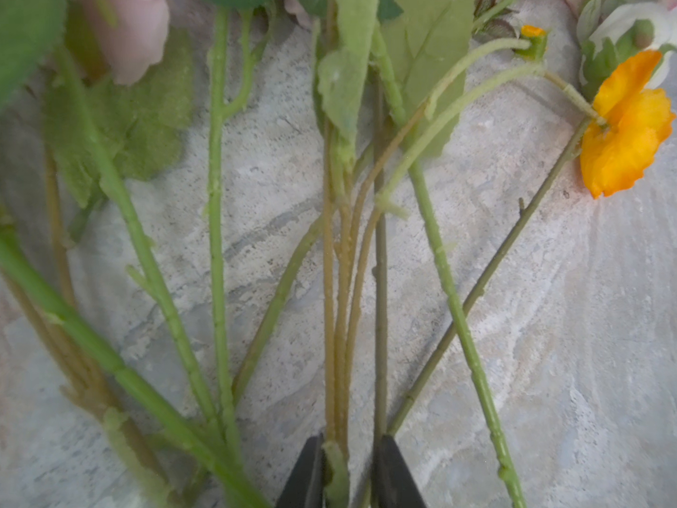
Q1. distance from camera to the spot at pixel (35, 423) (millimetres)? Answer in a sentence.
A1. The scene depth at the spot at pixel (35, 423) is 96 mm.

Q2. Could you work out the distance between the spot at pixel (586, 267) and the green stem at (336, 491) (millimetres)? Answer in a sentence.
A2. The green stem at (336, 491) lies at a distance from the spot at pixel (586, 267) of about 185 mm.

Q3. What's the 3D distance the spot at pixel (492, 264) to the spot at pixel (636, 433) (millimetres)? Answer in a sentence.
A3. The spot at pixel (492, 264) and the spot at pixel (636, 433) sit about 124 mm from each other.

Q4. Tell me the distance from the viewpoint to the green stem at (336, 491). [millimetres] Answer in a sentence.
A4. The camera sees the green stem at (336, 491) at a depth of 81 mm.

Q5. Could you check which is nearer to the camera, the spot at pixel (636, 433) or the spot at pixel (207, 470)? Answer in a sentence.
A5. Of the spot at pixel (636, 433) and the spot at pixel (207, 470), nearest the camera position is the spot at pixel (207, 470).

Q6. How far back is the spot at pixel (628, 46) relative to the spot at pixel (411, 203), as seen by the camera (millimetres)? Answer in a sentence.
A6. The depth of the spot at pixel (628, 46) exceeds that of the spot at pixel (411, 203) by 34 mm.

